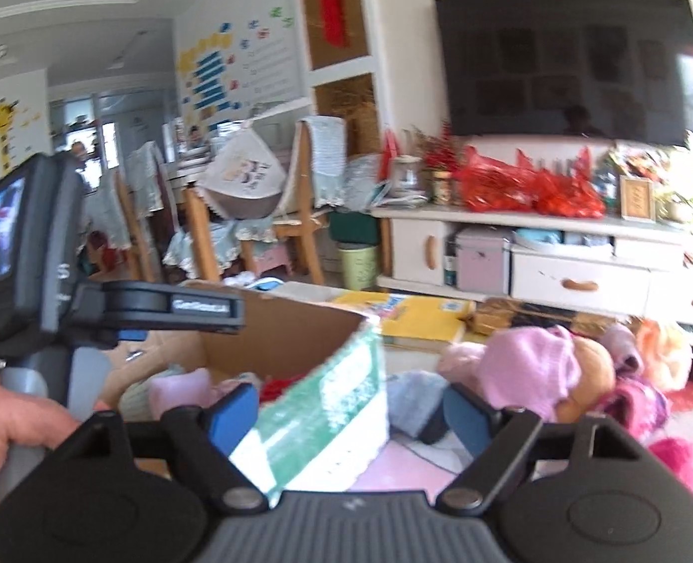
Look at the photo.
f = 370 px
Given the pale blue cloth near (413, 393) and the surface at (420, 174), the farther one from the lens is the surface at (420, 174).
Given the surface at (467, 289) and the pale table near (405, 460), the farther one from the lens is the surface at (467, 289).
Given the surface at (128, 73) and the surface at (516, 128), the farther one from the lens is the surface at (128, 73).
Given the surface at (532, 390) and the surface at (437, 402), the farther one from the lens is the surface at (437, 402).
